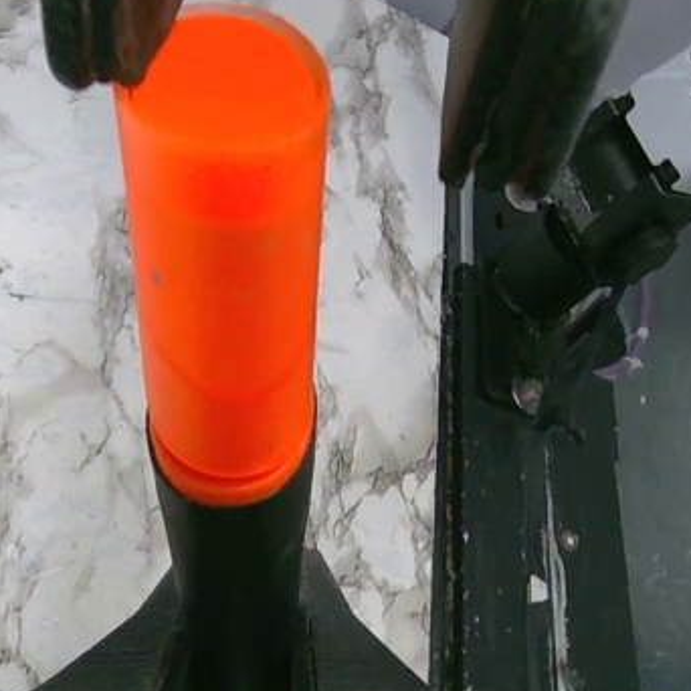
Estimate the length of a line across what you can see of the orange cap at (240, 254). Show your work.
Real span ≈ 1.5 cm
Edges: (134, 254), (318, 254)
Span in the image = 318 − 134 = 184 px
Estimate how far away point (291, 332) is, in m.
0.069
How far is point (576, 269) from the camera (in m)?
0.492
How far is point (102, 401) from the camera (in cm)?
39.1
